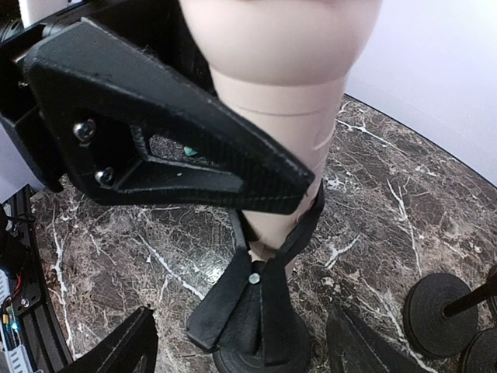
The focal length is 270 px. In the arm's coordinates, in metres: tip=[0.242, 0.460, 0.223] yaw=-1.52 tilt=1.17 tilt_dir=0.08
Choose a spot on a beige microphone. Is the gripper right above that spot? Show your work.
Beige microphone: at (280, 56)
Where the gripper would land: (242, 322)
Offset right in the image ~ 0.014 m
Offset up in the image ~ 0.023 m
Image right, in the arm's axes = (cos(yaw), sin(yaw)) = (cos(-1.52), sin(-1.52)) = (0.051, -0.999)
Image up, in the arm's axes = (-sin(yaw), cos(yaw)) = (0.999, 0.051)
Move = offset right * image right + offset up * image up = 0.014 * (0.051, -0.999) + 0.023 * (0.999, 0.051) = (0.024, -0.013) m
New position = tip + move = (0.242, 0.460) + (0.024, -0.013) = (0.266, 0.447) m
Length of the move = sqrt(0.024**2 + (-0.013)**2) = 0.027 m
Lined up (within 0.02 m)? 0.027 >= 0.02, so no
